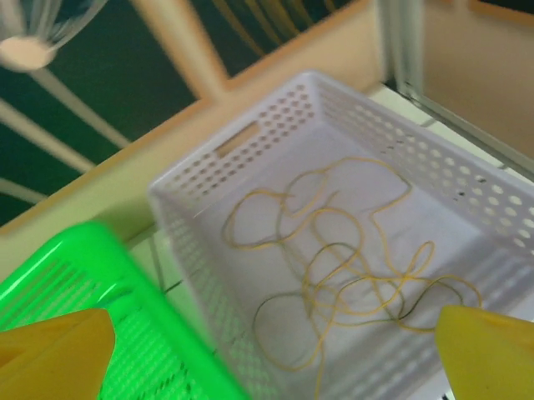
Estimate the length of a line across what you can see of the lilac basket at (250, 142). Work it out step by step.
True size ≈ 25.4 cm
Edges: (212, 336), (470, 153)
Apparent size = √((470 − 212)² + (336 − 153)²) = 316 px
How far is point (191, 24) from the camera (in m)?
0.351
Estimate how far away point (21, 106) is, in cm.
33.5
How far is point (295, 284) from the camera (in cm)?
34.1
